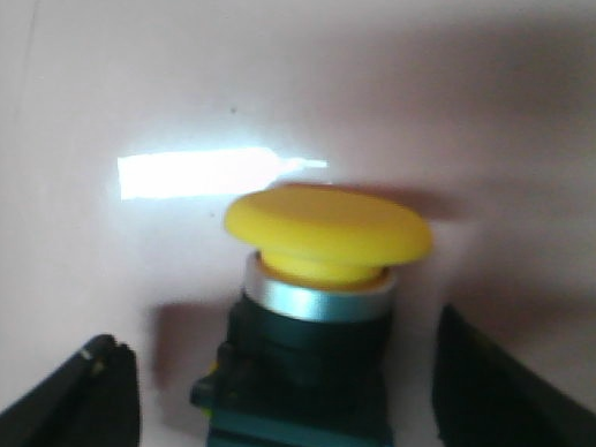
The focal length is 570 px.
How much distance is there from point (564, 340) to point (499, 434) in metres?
0.05

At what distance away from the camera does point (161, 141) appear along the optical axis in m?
0.13

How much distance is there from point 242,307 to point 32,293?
0.06 metres

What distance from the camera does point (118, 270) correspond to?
13.7 cm

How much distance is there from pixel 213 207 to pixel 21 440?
6.8 cm

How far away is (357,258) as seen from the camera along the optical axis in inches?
3.74

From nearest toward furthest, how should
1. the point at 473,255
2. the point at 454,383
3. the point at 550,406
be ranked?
the point at 550,406
the point at 454,383
the point at 473,255

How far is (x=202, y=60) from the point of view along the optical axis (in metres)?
0.13

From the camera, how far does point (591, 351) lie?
12.7cm

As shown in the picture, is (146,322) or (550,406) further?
(146,322)

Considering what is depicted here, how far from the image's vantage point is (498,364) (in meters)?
0.10

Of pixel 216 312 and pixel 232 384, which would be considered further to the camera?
pixel 216 312

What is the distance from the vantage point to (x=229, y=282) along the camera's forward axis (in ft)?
0.44

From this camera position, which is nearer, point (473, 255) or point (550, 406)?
point (550, 406)

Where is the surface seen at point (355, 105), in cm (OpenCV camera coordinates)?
(1.3, -2.6, 12.6)

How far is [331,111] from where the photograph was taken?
126mm

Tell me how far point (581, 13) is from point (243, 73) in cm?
7.0

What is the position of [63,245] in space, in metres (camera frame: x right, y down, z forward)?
(-0.057, 0.006, 0.137)

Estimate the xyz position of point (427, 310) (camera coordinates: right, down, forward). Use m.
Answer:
(0.029, 0.020, 0.130)

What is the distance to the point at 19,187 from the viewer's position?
0.448 ft

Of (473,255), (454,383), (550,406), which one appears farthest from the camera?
(473,255)

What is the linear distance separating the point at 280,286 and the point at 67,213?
0.07m

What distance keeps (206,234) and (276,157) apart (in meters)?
0.03
